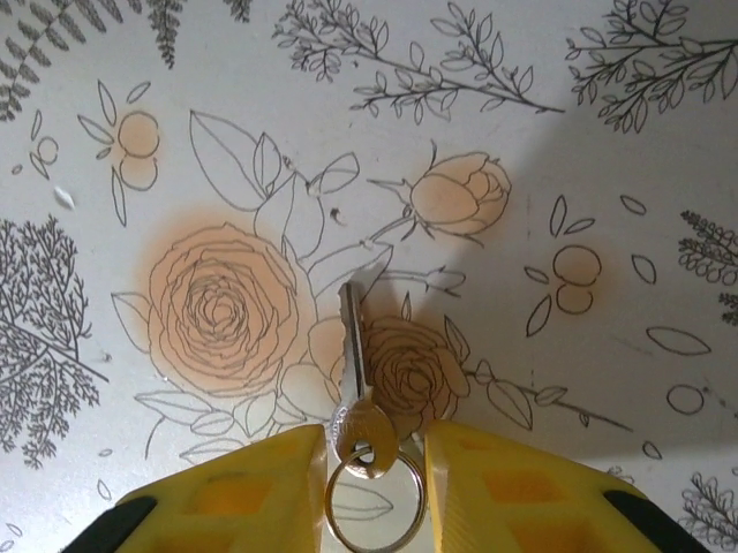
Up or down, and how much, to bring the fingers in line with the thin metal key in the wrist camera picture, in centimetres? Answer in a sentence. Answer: According to the wrist camera, the thin metal key sits relative to the claw's center line at 0.6 cm up.
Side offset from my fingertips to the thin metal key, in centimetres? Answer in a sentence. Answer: The horizontal offset in the image from the tool tip to the thin metal key is 0.4 cm to the left.
